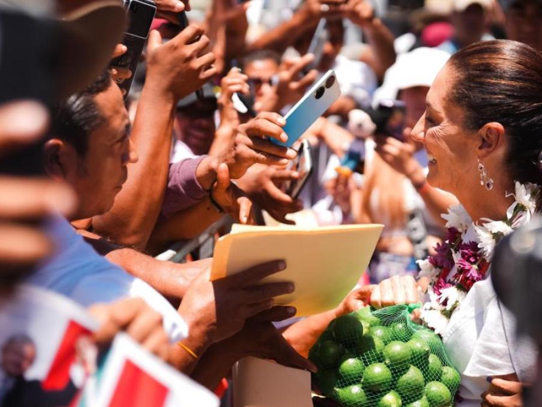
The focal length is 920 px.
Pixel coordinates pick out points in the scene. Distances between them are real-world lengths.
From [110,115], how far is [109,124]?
2 cm

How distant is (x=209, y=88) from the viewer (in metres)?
4.18

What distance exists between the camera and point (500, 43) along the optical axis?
2612 mm

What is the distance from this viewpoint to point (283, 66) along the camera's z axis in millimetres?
4430

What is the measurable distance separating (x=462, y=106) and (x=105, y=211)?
3.56ft

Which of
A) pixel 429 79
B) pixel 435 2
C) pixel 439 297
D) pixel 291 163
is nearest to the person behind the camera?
pixel 439 297

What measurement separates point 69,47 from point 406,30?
7137 millimetres

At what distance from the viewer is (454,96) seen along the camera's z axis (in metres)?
2.65

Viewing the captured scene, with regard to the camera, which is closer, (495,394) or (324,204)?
(495,394)

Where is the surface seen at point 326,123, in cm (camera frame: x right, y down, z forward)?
(32, -45, 519)

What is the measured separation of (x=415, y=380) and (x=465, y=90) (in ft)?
2.79

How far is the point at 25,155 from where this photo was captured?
1.11m

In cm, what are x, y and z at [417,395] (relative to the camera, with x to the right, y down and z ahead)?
(37, 49, 233)

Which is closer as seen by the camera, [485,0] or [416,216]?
[416,216]

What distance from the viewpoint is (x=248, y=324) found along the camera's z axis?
7.73ft

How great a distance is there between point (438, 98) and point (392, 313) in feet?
2.15

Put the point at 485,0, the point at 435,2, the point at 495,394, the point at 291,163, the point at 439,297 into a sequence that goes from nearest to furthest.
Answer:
1. the point at 495,394
2. the point at 439,297
3. the point at 291,163
4. the point at 485,0
5. the point at 435,2

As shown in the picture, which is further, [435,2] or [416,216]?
[435,2]

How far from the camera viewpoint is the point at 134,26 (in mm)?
2794

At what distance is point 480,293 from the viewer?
7.89ft

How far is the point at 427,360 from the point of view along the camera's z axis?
2366mm

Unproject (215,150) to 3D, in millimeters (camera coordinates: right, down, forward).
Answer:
(-220, -212, 3671)

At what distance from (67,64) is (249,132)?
1.59 metres
